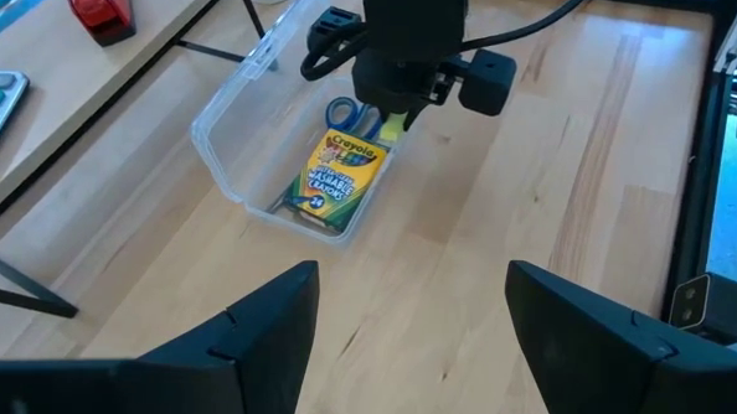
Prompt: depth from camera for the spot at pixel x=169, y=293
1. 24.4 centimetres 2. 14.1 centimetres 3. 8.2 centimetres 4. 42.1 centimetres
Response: 4

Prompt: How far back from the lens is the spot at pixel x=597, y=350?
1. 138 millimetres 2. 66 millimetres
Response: 2

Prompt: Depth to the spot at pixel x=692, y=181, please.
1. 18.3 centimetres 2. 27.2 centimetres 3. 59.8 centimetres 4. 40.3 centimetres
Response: 4

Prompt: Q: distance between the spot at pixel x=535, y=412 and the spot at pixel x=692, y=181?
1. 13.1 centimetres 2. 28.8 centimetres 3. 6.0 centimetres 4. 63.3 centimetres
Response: 2

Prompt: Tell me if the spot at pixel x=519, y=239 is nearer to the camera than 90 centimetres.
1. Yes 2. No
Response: 1

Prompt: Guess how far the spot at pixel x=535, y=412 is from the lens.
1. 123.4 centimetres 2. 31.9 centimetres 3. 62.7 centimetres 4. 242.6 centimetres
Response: 2

